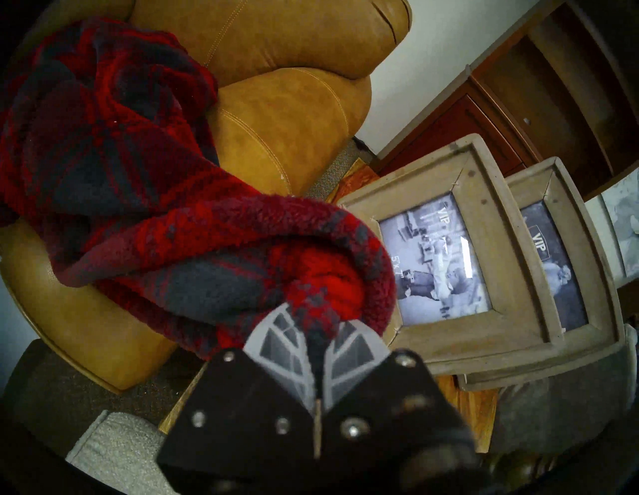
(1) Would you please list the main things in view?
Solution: Blanket, leather seat, picture frames, wooden furniture, gripper
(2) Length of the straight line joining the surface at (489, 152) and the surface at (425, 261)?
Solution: ~0.171 metres
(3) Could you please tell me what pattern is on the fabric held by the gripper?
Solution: The fabric has a plaid pattern.
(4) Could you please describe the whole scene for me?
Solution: A gripper is holding part of a soft red and grey blanket that lies over a tan leather seat. Beside it are two wooden picture frames with black-and-white pictures. Dark reddish-brown wooden furniture with shelves stands in the background.
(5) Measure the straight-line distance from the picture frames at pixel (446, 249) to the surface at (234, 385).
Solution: ~0.326 metres
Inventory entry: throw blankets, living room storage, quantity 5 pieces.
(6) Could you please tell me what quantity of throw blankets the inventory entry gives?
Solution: The inventory entry gives a quantity of 5 pieces.
